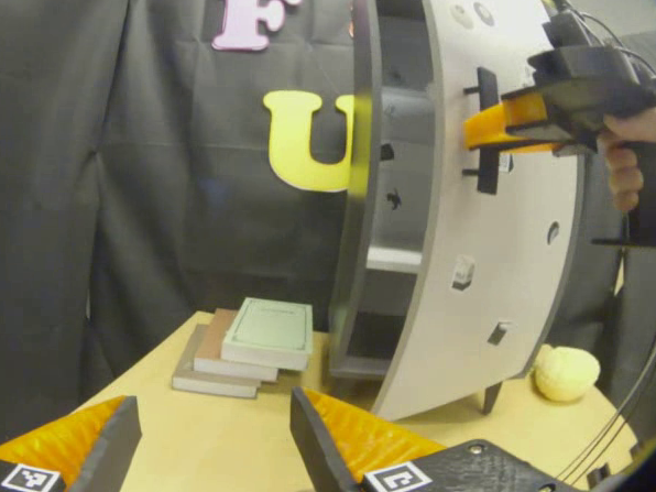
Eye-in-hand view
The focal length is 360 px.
Check whether the distance from the camera to pixel (356,43) exceeds 27 centimetres. (Y/N) Answer: Y
Which has the larger distance to the camera, pixel (102,72) or pixel (338,416)? Answer: pixel (102,72)
Need depth of pixel (97,351) from the camera. Use cm. A rough figure will do. Number only. Answer: 96
In this picture, how far from the camera is pixel (173,225)? Use cm. A rough figure will do. Number only. Answer: 96
Find the depth of pixel (407,308). Use cm. A rough figure will do. Number only. Answer: 88
